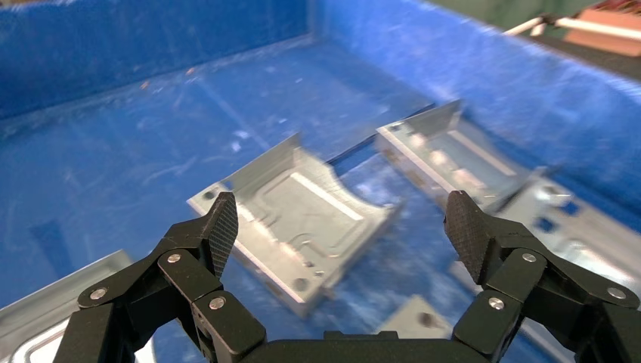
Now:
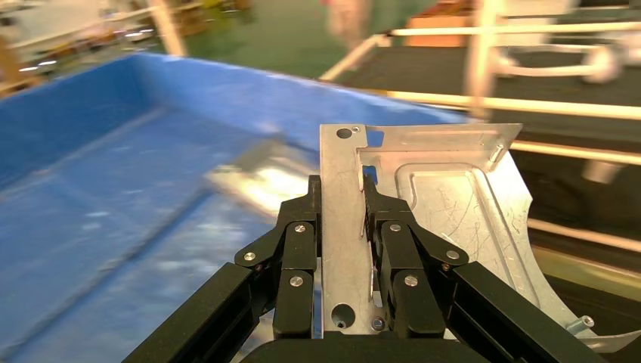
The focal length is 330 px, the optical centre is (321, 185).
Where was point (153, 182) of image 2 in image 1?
[302, 117]
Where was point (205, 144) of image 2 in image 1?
[362, 90]
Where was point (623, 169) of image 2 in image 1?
out of view
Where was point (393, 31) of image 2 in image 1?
[556, 19]
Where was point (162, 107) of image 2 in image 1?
[316, 35]
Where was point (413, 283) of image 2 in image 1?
on the gripper
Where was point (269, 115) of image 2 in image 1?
[452, 77]
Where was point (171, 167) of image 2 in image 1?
[323, 105]
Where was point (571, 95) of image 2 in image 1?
out of view
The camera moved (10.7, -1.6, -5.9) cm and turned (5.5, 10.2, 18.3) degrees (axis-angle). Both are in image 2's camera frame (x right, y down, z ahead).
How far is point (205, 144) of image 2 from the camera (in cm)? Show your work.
In image 1: (362, 90)
Lens distortion: small
Without the rotation = (362, 90) rotated by (-5.5, -10.2, -18.3) degrees = (277, 124)
Disparity in x = 277 − 205 = 72 px
Pixels from centre = 277 − 321 = -44 px
Depth = (focal length × move right − pixels from centre × move ahead) ÷ disparity = (330 × 10.7 − (-44) × (-5.9)) ÷ 72 = (3531 − 259.6) ÷ 72 = 3271.4 ÷ 72 = 45.4 cm
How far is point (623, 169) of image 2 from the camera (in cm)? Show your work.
In image 1: out of view, so can't triangulate
Depth ≈ 120.8 cm
